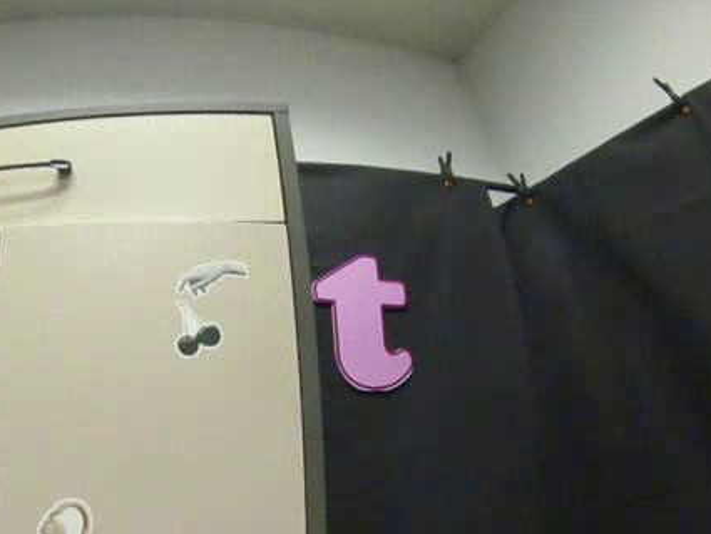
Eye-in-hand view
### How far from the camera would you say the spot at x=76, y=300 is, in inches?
15.1 inches.

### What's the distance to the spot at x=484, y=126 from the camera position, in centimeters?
254.8 centimeters.

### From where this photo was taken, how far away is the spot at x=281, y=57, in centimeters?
230.0 centimeters.

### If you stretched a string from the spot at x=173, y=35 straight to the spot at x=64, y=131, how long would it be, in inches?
79.5 inches.

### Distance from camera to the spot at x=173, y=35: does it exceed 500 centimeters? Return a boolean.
False

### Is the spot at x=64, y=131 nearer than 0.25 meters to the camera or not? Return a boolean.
False

